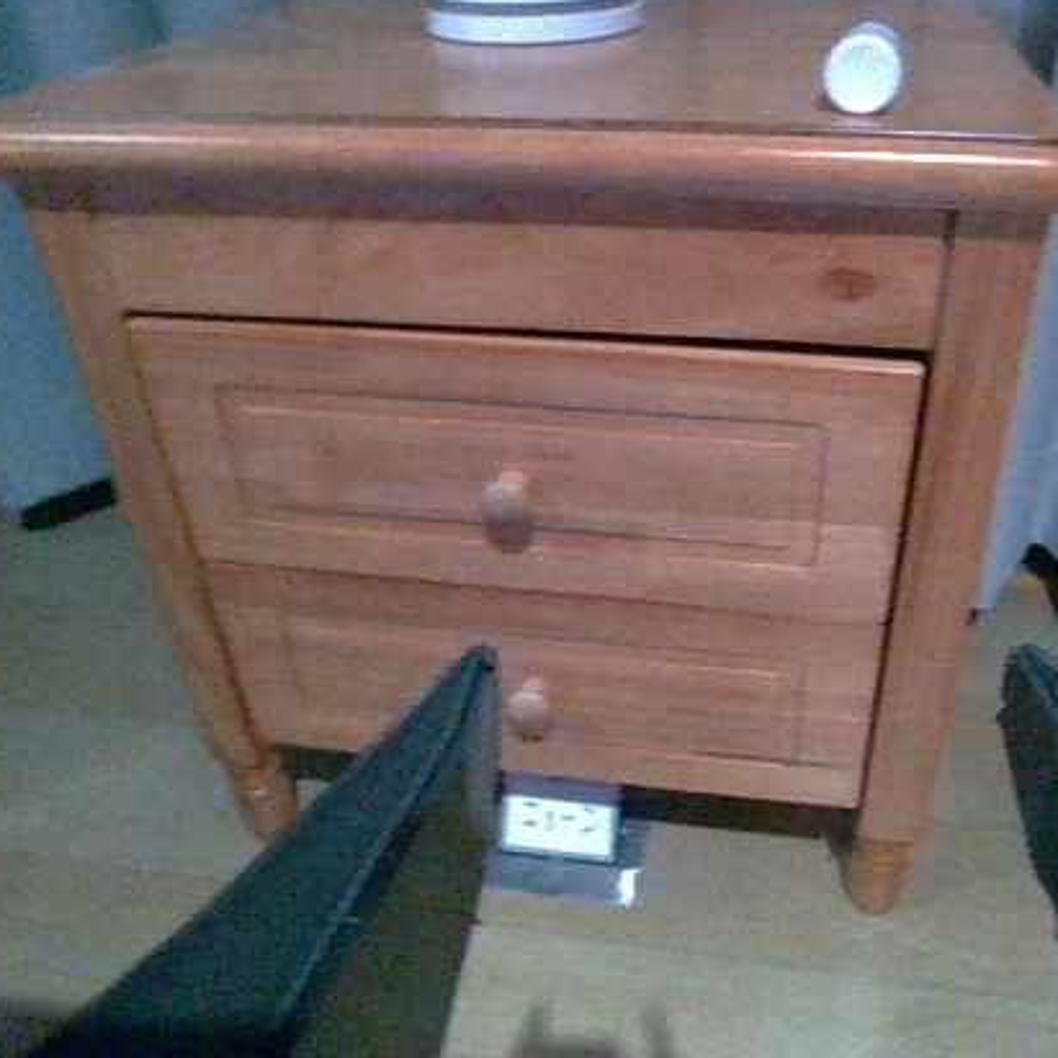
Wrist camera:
the medicine bottle at 866,68 width estimate = 33 millimeters.
the drawer at 307,451 distance from lens = 533 millimeters.
the power strip at 562,825 z-depth = 690 millimeters.
